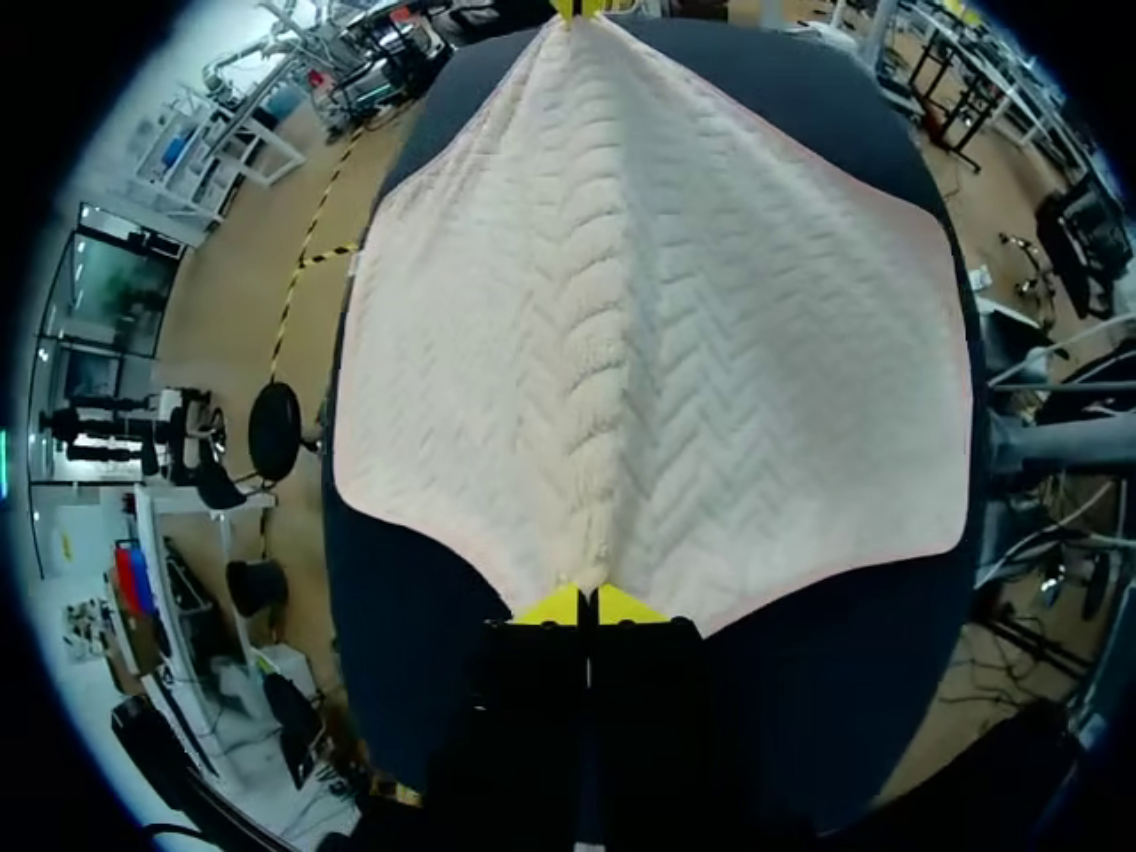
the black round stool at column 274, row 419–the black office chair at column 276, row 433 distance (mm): 45
